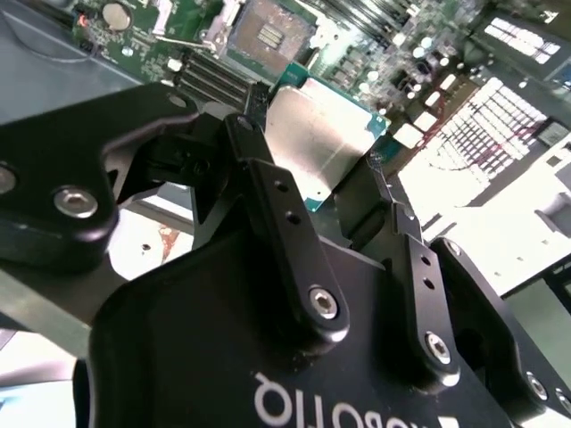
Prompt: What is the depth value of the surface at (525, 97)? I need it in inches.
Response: 9.6 in

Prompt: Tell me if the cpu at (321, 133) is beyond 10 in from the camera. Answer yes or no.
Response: No

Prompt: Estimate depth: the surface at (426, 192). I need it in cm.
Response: 42.3 cm

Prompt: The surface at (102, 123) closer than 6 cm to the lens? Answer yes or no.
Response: No

